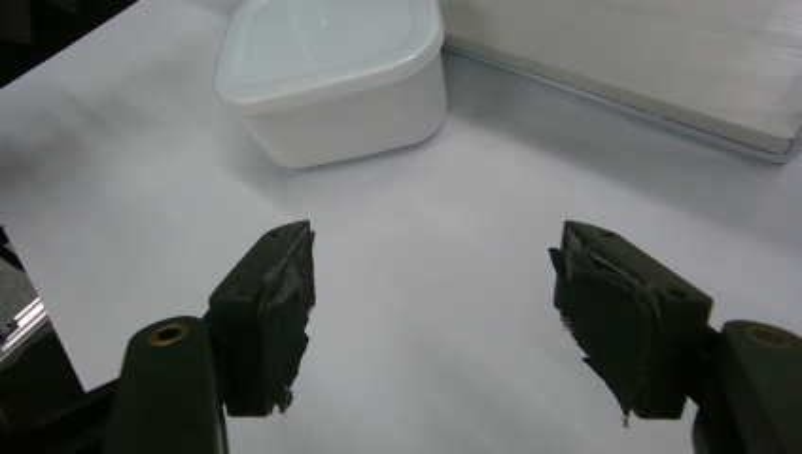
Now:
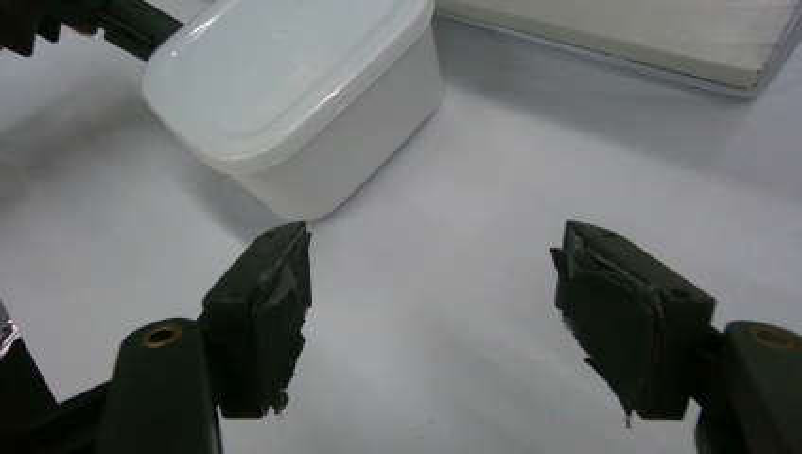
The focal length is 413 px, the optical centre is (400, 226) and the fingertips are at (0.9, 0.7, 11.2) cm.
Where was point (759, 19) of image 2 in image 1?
[790, 90]
